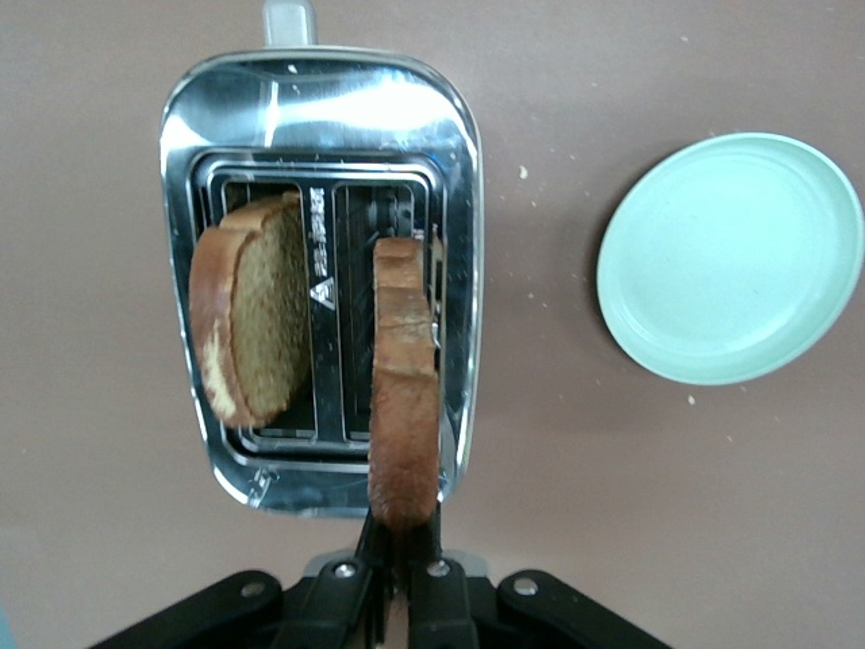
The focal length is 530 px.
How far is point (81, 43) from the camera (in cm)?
38.6
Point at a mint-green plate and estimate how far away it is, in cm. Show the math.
Location: (731, 260)
Opposite edges: (730, 135), (730, 381)
Apparent size = 381 − 135 = 246 px
Actual size ≈ 19.8 cm
Depth = focal length × actual size ÷ apparent size = 530 × 19.8 ÷ 246 = 42.7 cm
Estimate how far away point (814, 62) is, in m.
0.375
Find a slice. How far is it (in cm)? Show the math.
Location: (248, 273)
Opposite edges: (243, 207), (255, 427)
Apparent size = √((255 − 243)² + (427 − 207)²) = 220 px
Actual size ≈ 10.4 cm
Depth = focal length × actual size ÷ apparent size = 530 × 10.4 ÷ 220 = 25.1 cm
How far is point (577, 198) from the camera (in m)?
0.413
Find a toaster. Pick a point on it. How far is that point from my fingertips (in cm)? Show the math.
Where the fingertips would meet: at (404, 528), depth ≈ 16.4 cm
Toaster: at (365, 131), depth ≈ 22.8 cm
Forward = object depth − fingertip depth = 22.8 − 16.4 = 6.4 cm
Right of the fingertips ≈ -2.1 cm
Down from the fingertips ≈ -14.9 cm
Total distance = √(forward² + right² + down²) = √(6.4² + (-2.1)² + (-14.9)²) = 16.4 cm
